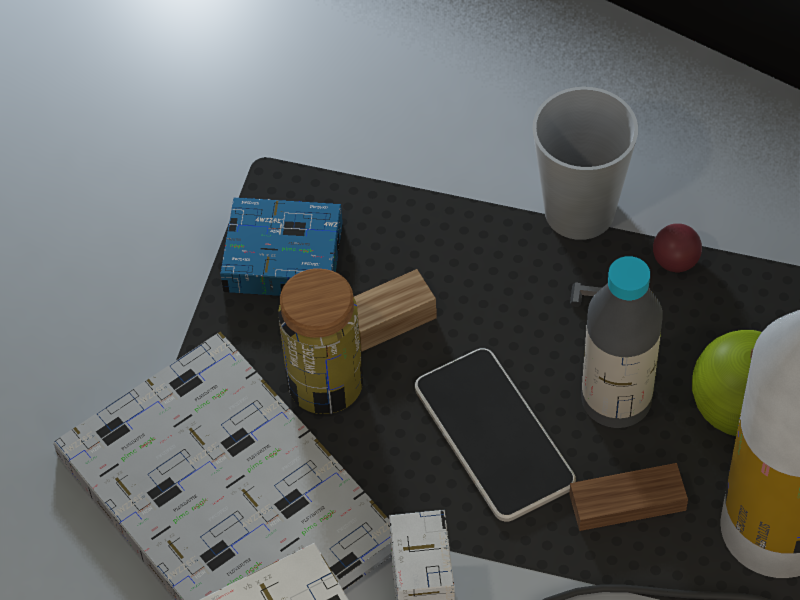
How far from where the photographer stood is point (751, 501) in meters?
1.627

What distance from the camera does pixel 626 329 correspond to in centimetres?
166.3

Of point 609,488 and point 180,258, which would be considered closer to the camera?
point 609,488

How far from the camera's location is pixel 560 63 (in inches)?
77.84

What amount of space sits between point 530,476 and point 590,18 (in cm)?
47.2

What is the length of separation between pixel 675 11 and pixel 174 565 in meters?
0.722

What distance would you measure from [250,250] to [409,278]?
13.3 cm

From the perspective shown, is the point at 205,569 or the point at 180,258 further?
the point at 180,258

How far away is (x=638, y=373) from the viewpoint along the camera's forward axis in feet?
5.606

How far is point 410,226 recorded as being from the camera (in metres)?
1.884

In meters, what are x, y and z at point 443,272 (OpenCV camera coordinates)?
(0.036, -0.023, 1.858)

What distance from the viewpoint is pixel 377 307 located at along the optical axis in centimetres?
180.6

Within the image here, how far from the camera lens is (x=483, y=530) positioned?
1726 mm

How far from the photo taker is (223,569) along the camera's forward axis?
168.8cm

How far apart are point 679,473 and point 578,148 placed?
0.301 meters

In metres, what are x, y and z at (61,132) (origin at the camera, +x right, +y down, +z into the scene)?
(-0.292, -0.144, 1.949)
